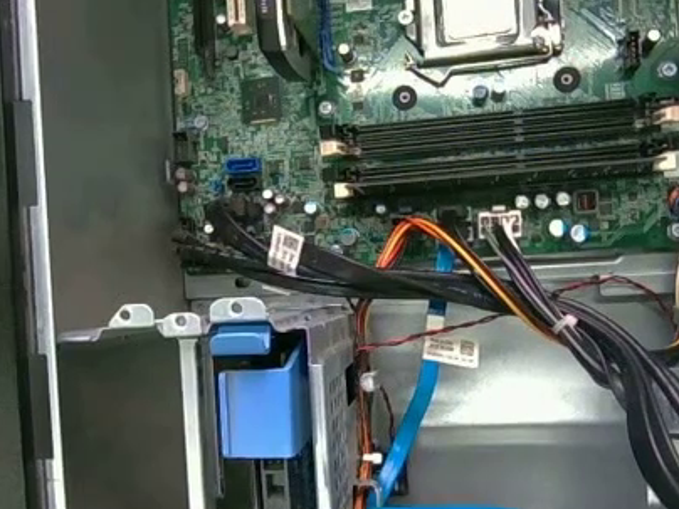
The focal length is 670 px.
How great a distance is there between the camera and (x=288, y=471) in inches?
7.77

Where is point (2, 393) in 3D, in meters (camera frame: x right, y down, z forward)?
(-0.100, 0.041, 0.190)

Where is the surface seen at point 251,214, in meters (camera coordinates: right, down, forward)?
(-0.043, -0.019, 0.322)

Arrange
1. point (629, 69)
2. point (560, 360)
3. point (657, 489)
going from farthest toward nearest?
point (560, 360) > point (629, 69) > point (657, 489)

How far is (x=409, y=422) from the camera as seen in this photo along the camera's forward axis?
285mm

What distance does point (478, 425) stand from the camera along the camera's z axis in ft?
1.107

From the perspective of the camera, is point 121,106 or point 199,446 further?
point 121,106

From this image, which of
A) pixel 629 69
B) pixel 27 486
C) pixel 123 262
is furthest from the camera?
pixel 629 69

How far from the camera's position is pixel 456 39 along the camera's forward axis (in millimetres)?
324

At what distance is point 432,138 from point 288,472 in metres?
0.183

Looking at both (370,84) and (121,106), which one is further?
(370,84)

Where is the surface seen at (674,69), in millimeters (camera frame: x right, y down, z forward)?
(151, -83, 309)

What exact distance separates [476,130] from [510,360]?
115 millimetres

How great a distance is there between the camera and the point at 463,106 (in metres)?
0.326

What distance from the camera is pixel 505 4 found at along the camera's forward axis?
1.051ft

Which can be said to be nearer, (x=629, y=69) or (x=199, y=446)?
(x=199, y=446)

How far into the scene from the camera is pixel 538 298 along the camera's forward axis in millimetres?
264

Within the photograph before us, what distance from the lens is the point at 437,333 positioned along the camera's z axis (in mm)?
277

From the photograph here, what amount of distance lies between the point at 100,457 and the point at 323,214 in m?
0.154

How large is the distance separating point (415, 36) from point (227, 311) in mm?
195

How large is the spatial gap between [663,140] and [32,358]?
267 millimetres

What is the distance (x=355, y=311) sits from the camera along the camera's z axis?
280 mm

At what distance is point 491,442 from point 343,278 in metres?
0.134
